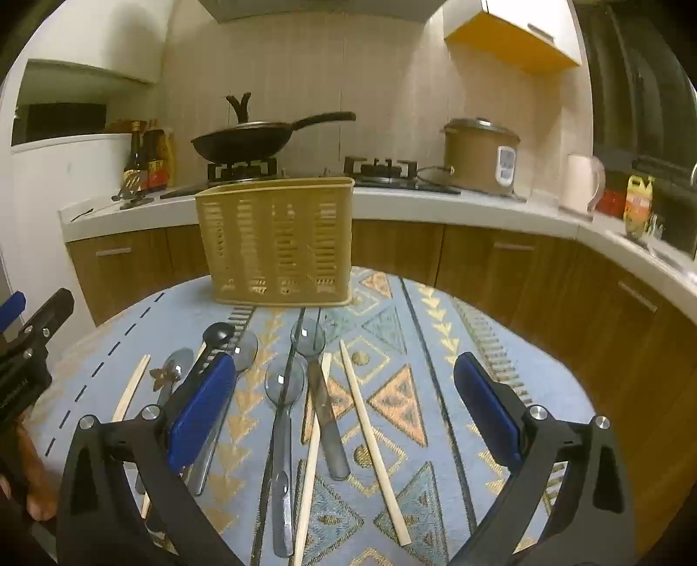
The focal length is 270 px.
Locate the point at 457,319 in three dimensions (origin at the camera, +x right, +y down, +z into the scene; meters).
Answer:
(0.131, 0.042, 0.298)

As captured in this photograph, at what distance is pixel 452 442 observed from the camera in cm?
16.1

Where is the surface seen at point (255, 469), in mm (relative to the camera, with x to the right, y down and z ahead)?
(-62, 126, 143)

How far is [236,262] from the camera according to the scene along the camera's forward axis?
30.0 cm

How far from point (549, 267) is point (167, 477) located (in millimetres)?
835

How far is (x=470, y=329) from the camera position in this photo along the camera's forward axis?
28.0 cm

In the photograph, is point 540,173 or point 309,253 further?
point 540,173

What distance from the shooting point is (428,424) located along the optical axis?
0.586 feet

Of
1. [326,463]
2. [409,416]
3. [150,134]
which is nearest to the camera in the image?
[326,463]

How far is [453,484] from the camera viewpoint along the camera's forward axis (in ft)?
0.429

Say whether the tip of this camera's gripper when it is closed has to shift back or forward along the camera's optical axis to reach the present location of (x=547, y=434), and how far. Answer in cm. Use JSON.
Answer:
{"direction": "back", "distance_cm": 7.8}

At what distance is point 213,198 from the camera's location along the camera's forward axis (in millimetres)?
261

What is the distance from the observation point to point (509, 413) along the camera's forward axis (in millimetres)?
65

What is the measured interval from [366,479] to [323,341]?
14.8 cm

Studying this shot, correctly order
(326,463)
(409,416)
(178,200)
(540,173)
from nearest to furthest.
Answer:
(326,463)
(409,416)
(178,200)
(540,173)

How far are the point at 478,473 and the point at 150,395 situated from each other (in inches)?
10.96

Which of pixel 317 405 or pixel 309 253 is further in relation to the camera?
pixel 309 253

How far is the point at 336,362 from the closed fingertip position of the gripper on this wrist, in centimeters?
11.8

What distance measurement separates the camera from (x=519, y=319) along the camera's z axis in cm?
67.5

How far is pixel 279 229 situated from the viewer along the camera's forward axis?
27.8cm

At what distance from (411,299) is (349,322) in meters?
0.094

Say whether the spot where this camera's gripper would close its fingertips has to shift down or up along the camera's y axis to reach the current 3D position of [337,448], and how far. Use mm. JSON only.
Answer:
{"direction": "down", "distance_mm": 79}

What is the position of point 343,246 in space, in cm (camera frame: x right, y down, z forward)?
(-0.3, -4.1, 29.3)

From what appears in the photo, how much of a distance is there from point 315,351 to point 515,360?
0.676 feet

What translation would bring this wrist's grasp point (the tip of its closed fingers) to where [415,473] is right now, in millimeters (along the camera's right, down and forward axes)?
(45, 91, 13)

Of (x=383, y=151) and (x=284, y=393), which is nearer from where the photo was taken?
(x=284, y=393)

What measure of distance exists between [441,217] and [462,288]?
0.647ft
